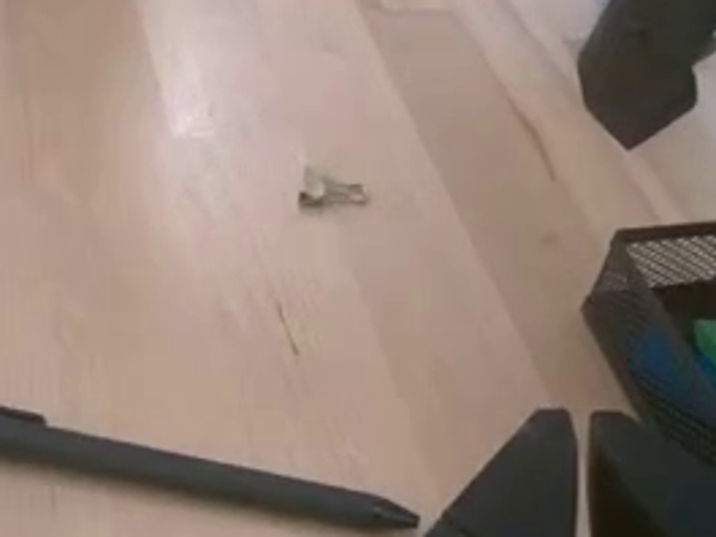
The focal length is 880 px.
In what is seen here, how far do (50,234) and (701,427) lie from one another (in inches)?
8.39

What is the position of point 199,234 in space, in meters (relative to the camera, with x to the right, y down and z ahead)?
(-0.051, -0.011, 0.305)

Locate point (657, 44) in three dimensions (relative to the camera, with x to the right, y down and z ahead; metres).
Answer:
(0.058, -0.043, 0.165)

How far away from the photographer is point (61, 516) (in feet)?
0.760

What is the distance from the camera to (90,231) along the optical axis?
11.80 inches

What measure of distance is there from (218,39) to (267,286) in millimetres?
137

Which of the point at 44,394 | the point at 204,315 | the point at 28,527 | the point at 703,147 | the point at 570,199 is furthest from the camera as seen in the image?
the point at 703,147

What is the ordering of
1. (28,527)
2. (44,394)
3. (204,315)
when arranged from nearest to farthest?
1. (28,527)
2. (44,394)
3. (204,315)

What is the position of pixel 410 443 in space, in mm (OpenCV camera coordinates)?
(16, 51, 258)

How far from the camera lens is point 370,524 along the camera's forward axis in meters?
0.237

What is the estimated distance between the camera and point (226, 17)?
1.296 ft

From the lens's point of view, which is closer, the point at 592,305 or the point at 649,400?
the point at 649,400

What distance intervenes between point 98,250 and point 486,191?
0.460 feet

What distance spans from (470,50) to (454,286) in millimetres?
147

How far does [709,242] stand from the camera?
306 millimetres

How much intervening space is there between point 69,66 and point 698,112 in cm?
26.8

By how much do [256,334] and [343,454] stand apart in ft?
0.162

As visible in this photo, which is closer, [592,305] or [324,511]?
[324,511]

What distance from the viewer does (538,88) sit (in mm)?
392

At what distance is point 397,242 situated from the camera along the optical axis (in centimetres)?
31.4

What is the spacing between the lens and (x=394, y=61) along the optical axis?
39.1 centimetres

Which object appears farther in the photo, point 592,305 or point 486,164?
point 486,164

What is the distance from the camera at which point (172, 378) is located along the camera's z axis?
265 mm
